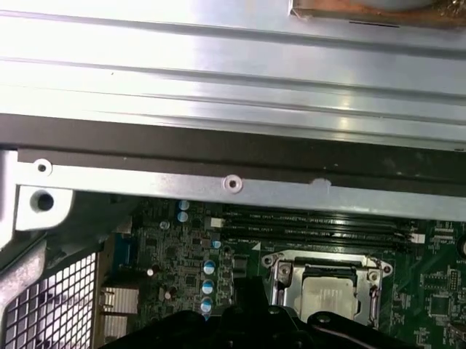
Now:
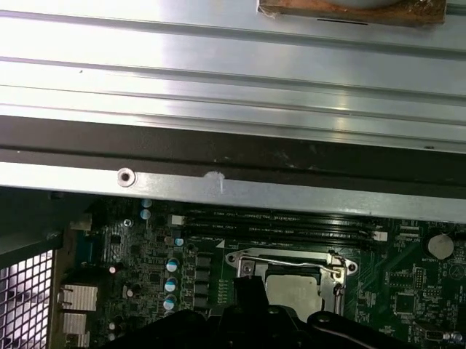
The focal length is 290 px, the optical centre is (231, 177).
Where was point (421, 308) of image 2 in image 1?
[456, 310]
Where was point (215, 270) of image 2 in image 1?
[251, 273]
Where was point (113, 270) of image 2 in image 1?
[151, 273]
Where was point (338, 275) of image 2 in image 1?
[374, 277]
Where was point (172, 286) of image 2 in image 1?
[210, 289]
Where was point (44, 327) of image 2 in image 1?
[88, 330]
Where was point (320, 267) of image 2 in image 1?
[356, 269]
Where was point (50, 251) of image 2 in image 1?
[93, 254]
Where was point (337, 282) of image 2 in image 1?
[373, 284]
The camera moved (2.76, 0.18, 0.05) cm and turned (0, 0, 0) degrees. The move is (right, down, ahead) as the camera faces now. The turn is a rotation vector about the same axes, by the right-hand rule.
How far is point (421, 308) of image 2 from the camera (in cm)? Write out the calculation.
Same point in image 1: (456, 310)
Lens distortion: small
With the camera's turn undone = (456, 310) rotated by (0, 0, 0) degrees = (456, 310)
Parallax in x = 456 - 421 = 35 px
Pixels from centre = 456 - 231 = 225 px
Depth = (focal length × move right - pixels from centre × move ahead) / parallax = (290 × 2.76 - 225 × 0.05) / 35 = (800.4 - 11.25) / 35 = 789.15 / 35 = 22.5 cm
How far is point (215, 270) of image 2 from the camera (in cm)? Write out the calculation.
Same point in image 1: (251, 273)
Lens distortion: small
With the camera's turn undone = (251, 273) rotated by (0, 0, 0) degrees = (251, 273)
Parallax in x = 251 - 215 = 36 px
Pixels from centre = 251 - 231 = 20 px
Depth = (focal length × move right - pixels from centre × move ahead) / parallax = (290 × 2.76 - 20 × 0.05) / 36 = (800.4 - 1) / 36 = 799.4 / 36 = 22.2 cm
